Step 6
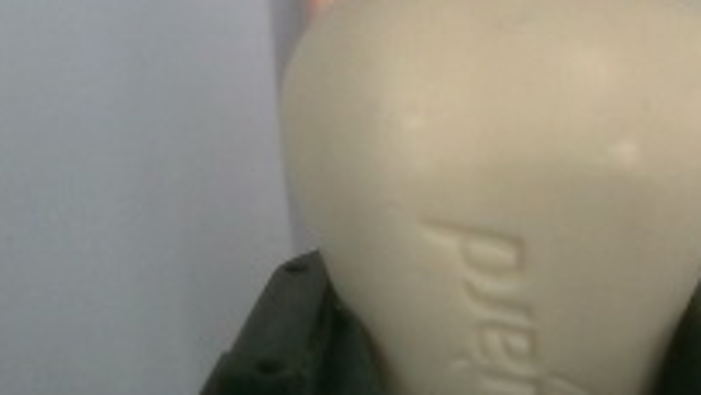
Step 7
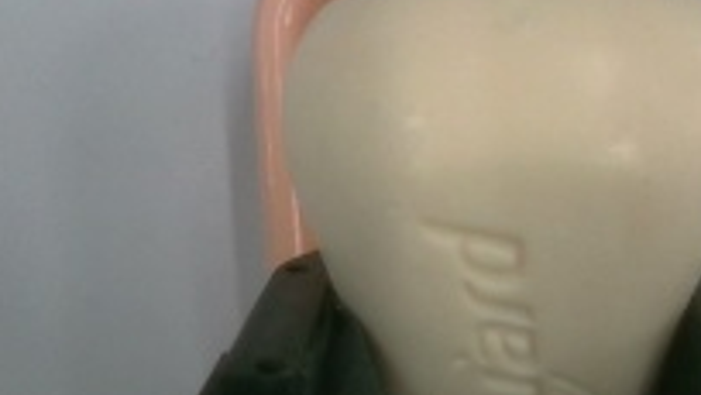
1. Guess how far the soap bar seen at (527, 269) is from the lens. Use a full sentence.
The soap bar seen at (527, 269) has a depth from the camera of 7.6 cm.
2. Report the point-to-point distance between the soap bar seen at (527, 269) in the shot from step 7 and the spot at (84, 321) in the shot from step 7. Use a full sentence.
A string stretched from the soap bar seen at (527, 269) in the shot from step 7 to the spot at (84, 321) in the shot from step 7 would measure 11.7 cm.
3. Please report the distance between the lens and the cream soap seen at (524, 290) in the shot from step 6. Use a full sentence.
The cream soap seen at (524, 290) in the shot from step 6 sits 7.7 cm from the camera.
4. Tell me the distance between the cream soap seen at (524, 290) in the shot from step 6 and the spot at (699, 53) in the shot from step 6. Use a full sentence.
The Euclidean distance from the cream soap seen at (524, 290) in the shot from step 6 to the spot at (699, 53) in the shot from step 6 measures 3.1 cm.
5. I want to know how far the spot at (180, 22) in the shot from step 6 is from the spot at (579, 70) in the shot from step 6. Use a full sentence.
The direct distance between the spot at (180, 22) in the shot from step 6 and the spot at (579, 70) in the shot from step 6 works out to 12.3 cm.
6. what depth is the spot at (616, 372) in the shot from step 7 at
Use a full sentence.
The z-distance from the camera to the spot at (616, 372) in the shot from step 7 is 8.0 cm.
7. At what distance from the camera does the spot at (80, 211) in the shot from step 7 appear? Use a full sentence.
The z-distance from the camera to the spot at (80, 211) in the shot from step 7 is 16.5 cm.
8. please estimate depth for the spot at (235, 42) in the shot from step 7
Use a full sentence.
The distance between the lens and the spot at (235, 42) in the shot from step 7 is 16.8 cm.
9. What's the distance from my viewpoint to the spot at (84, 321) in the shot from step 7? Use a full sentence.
The spot at (84, 321) in the shot from step 7 appears at a camera distance of 16.4 cm.
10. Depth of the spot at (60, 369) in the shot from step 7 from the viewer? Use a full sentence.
The spot at (60, 369) in the shot from step 7 has a depth from the camera of 16.3 cm.
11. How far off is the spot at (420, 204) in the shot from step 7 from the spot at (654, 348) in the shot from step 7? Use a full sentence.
A string stretched from the spot at (654, 348) in the shot from step 7 to the spot at (420, 204) in the shot from step 7 would measure 3.3 cm.
